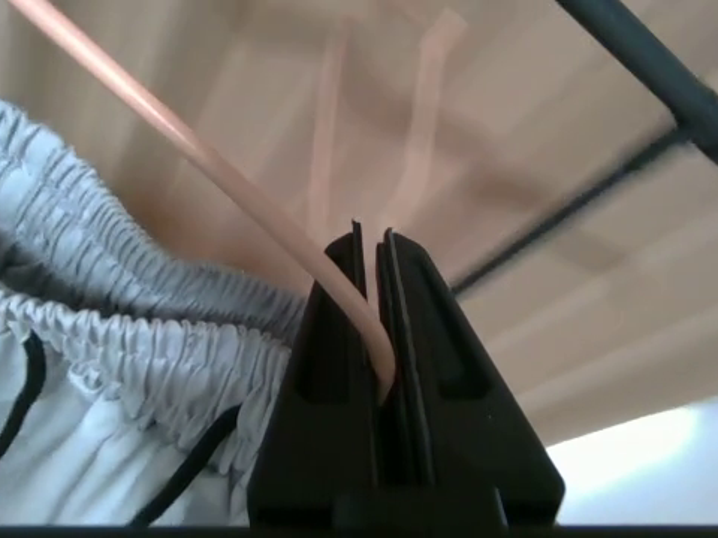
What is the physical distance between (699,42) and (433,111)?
0.298 metres

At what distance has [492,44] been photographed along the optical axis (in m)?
0.556

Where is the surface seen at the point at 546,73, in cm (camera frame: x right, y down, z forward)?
(22.1, -23.0, 58.0)

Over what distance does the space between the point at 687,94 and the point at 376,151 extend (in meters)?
0.415

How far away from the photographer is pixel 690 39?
1.804 ft

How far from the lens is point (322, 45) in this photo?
22.28 inches

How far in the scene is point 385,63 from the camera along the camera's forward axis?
58.0 cm

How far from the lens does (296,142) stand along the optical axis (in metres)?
0.669

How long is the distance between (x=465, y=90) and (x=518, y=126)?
0.089 meters

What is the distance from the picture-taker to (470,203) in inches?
29.09

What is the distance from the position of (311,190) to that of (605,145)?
1.337ft

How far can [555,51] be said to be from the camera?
0.560 m

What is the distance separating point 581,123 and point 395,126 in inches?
9.31

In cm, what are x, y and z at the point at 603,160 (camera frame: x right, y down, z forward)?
(33.0, -14.6, 66.7)

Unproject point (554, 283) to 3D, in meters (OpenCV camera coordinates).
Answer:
(0.340, 0.026, 0.861)

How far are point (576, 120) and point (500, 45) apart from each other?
15.1 centimetres

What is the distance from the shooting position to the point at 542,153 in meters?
0.666

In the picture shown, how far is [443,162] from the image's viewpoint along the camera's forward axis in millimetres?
683
